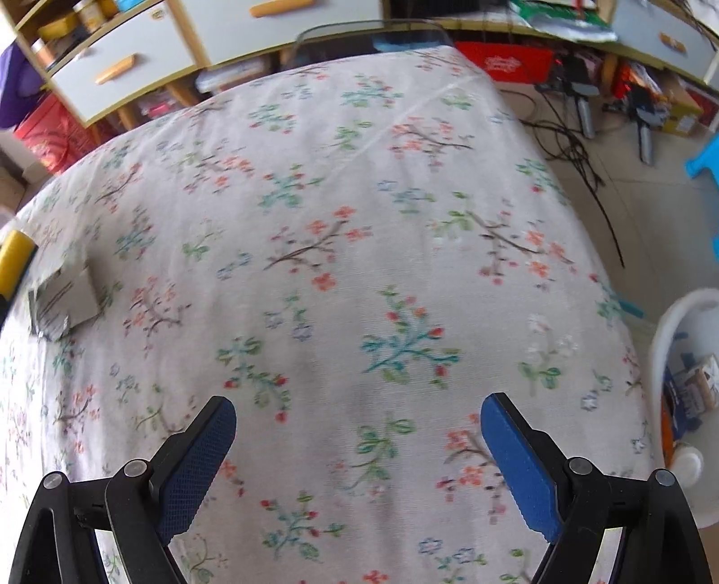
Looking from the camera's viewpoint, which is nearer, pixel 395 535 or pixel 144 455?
pixel 395 535

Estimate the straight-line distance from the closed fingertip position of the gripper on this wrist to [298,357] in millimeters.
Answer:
44

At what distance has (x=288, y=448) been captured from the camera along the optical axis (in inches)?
5.58

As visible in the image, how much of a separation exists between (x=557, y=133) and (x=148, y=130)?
77.8 cm

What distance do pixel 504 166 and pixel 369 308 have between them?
14.7 cm

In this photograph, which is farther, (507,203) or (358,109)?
(358,109)

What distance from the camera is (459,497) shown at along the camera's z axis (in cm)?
12.2

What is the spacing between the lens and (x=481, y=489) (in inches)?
4.78

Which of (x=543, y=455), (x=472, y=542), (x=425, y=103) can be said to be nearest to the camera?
(x=543, y=455)

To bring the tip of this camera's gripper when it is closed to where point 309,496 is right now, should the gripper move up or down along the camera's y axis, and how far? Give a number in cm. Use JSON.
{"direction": "down", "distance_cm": 6.3}

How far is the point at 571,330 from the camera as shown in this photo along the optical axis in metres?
0.143

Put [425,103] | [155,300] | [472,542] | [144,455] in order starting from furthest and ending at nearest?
[425,103], [155,300], [144,455], [472,542]

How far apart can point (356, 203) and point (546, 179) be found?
0.144 m

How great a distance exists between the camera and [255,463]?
14.0 centimetres

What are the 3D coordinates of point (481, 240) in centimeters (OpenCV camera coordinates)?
(7.5, -3.6, 17.0)

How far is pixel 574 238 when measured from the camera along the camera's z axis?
16.3 cm

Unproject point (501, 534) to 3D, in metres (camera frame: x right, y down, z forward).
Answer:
(0.074, 0.121, 0.109)

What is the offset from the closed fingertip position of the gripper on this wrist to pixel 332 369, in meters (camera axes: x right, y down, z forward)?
(-0.014, -0.001, 0.025)

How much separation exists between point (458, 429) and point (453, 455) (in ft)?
0.044

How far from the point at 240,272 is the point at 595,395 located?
0.228 metres

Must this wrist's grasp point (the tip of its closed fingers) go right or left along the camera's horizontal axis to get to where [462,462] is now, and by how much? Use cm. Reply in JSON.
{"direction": "right", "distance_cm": 5.1}

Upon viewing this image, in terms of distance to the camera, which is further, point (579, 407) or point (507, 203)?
point (507, 203)

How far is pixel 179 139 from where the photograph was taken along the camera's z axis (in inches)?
9.91

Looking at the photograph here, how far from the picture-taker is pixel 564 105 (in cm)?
54.5

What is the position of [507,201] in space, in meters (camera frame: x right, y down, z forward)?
(0.100, -0.066, 0.178)

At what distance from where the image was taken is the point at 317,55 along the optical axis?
507mm

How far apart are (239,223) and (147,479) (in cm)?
17.6
